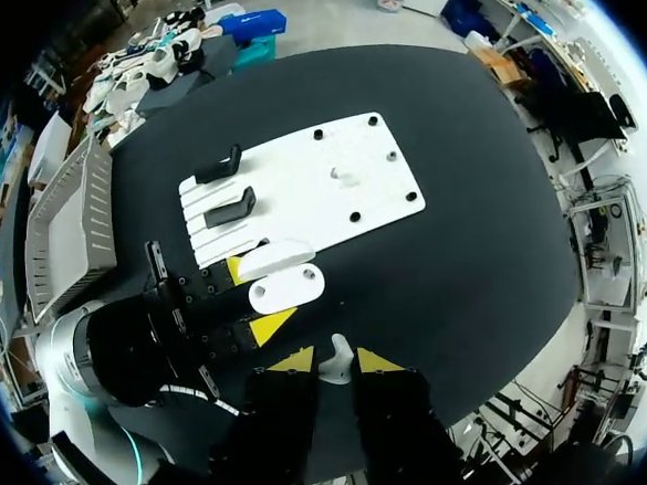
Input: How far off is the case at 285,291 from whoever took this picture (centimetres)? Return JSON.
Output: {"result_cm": 14.2}
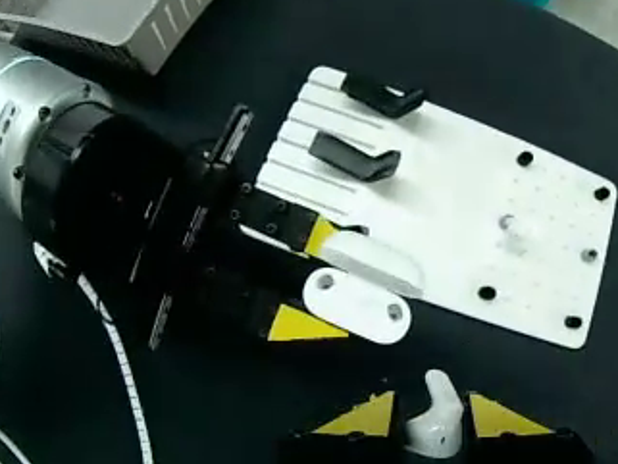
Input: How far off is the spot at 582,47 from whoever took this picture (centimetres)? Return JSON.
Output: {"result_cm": 33.2}
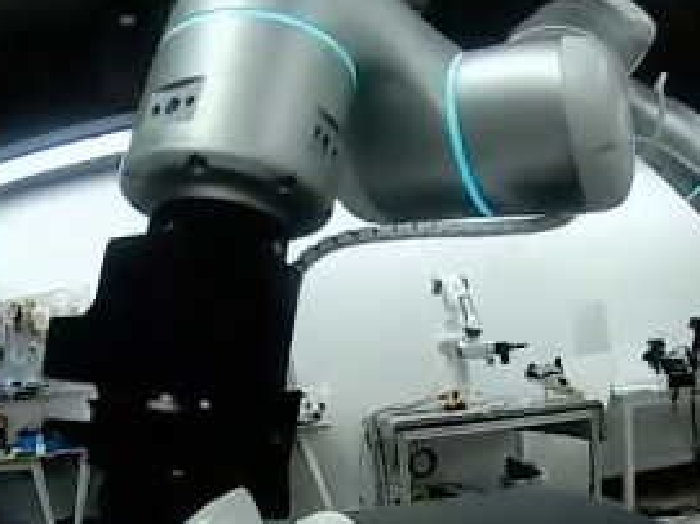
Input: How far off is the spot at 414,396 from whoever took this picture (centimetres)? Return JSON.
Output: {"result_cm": 295.9}
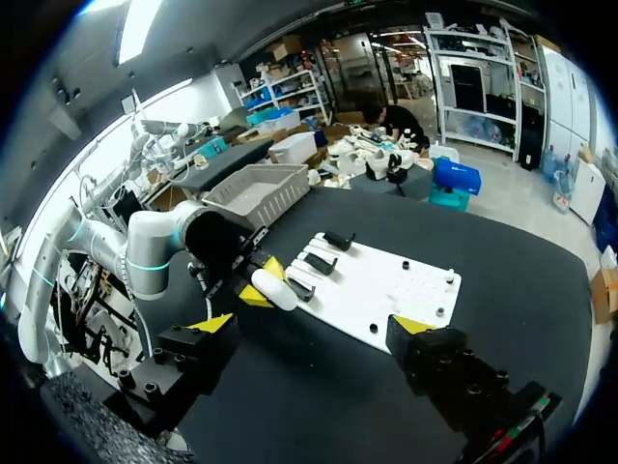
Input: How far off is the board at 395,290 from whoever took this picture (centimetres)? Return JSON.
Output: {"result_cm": 29.1}
